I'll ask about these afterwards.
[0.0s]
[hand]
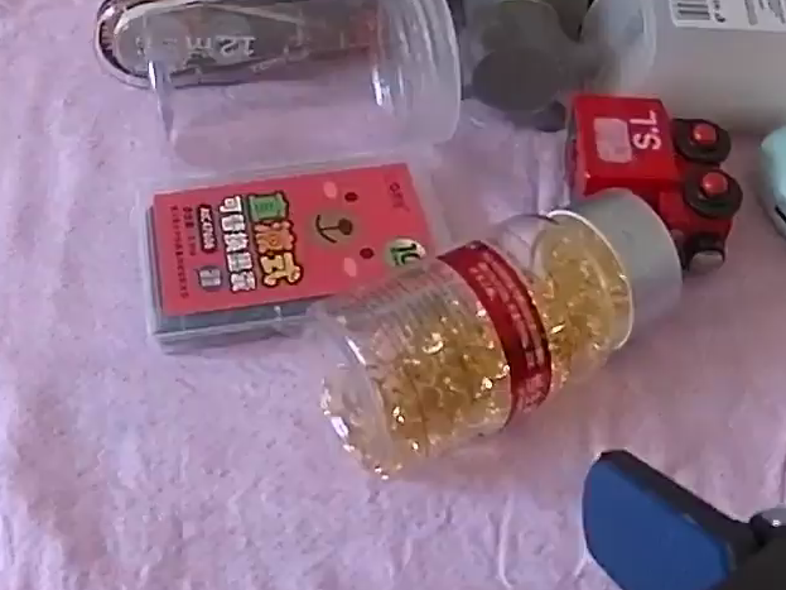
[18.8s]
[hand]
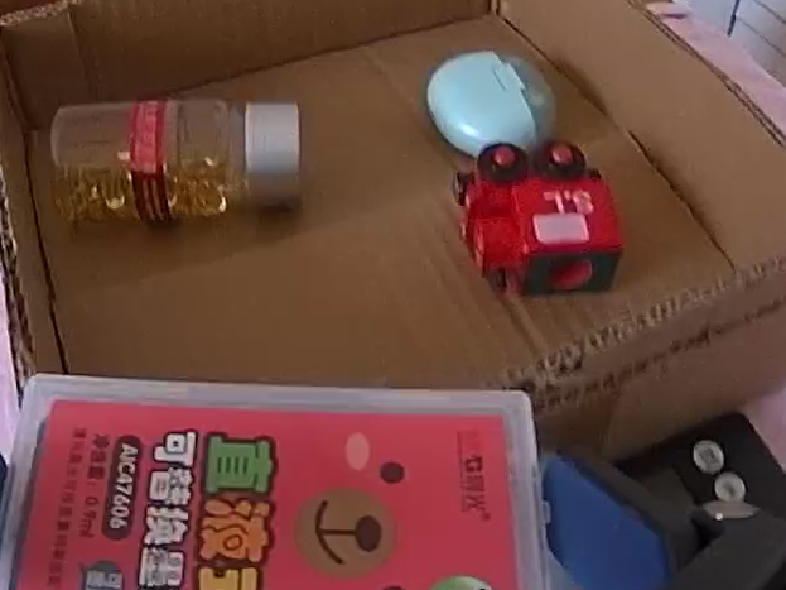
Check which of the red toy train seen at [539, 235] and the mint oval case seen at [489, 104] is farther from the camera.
The mint oval case.

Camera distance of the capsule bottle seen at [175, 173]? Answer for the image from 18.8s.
Approx. 33.2 centimetres.

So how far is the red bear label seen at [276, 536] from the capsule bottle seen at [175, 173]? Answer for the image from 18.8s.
Approx. 21.3 centimetres.

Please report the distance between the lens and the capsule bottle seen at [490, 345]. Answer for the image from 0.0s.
Approx. 20.3 centimetres.

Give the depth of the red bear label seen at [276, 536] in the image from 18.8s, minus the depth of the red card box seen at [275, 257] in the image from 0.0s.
-12.6 centimetres.

